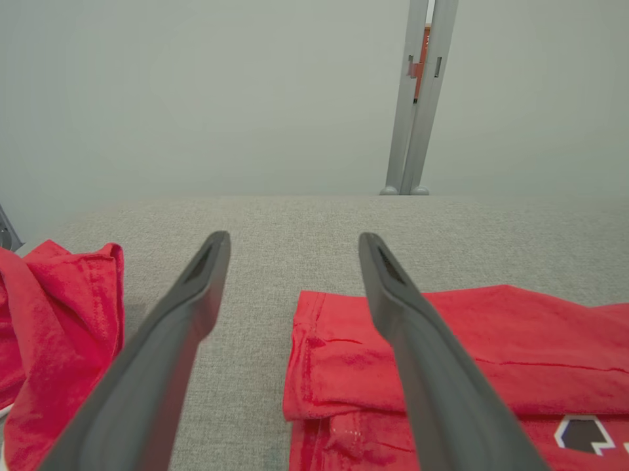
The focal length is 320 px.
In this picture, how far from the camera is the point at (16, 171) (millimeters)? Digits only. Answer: 671
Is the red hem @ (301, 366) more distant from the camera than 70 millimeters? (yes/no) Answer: Yes
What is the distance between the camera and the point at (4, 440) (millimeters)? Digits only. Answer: 145
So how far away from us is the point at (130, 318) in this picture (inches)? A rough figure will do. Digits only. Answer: 9
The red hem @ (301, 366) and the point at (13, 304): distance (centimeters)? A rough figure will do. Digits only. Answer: 17
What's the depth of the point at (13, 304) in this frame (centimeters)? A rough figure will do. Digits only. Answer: 17
